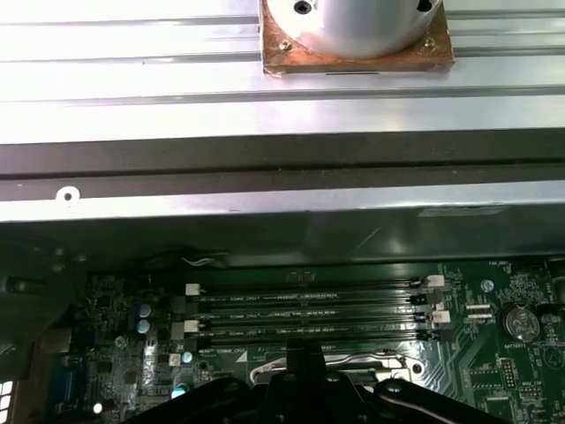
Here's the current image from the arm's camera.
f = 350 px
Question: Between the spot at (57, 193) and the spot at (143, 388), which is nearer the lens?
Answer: spot at (57, 193)

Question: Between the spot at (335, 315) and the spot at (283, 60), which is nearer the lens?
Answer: spot at (335, 315)

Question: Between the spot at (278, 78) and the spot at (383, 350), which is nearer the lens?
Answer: spot at (383, 350)

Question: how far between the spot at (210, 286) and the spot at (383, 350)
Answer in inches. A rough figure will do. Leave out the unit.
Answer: 4

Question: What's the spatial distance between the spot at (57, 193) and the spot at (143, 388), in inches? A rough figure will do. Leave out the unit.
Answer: 6

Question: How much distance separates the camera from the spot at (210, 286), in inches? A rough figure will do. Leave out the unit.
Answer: 9

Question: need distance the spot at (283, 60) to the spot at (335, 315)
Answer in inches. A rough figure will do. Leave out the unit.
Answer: 8

